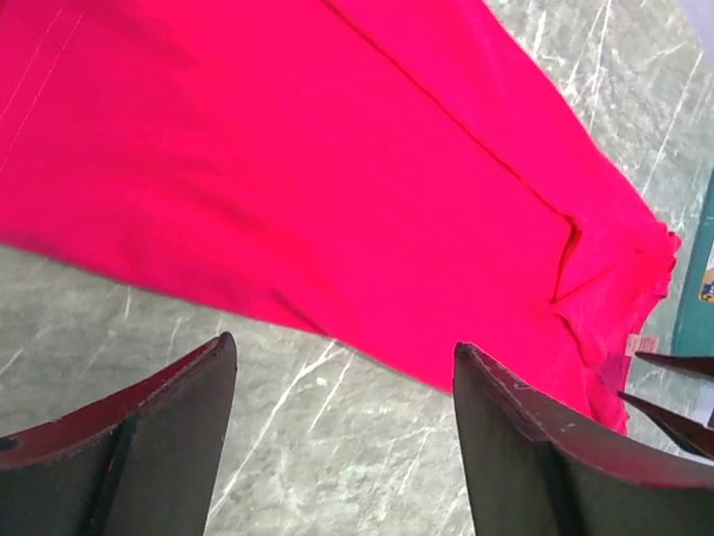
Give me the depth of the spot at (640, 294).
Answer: 58.5cm
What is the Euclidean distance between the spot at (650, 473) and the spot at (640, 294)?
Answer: 59.2cm
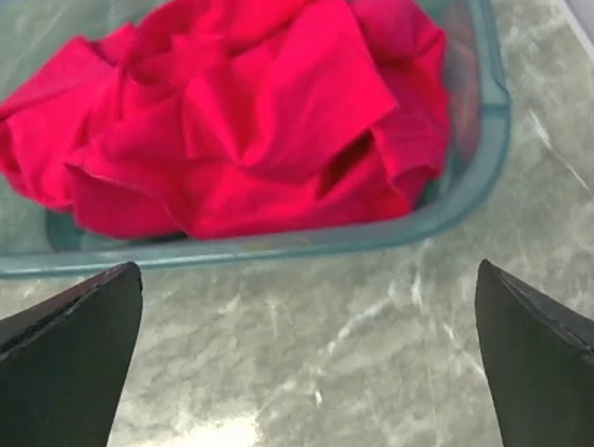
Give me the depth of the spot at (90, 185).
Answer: 36.1cm
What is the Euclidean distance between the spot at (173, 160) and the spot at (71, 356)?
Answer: 27.3cm
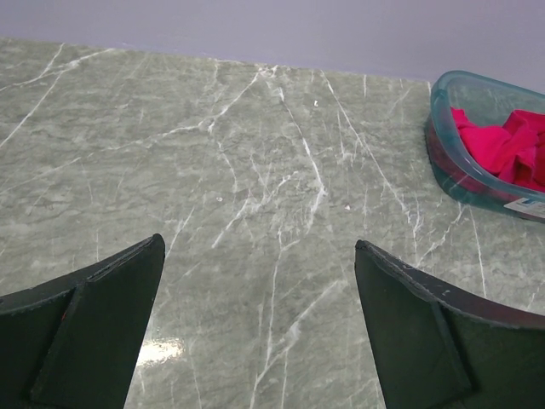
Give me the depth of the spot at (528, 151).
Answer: 49.0cm
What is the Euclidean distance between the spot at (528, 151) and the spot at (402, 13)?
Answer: 29.5cm
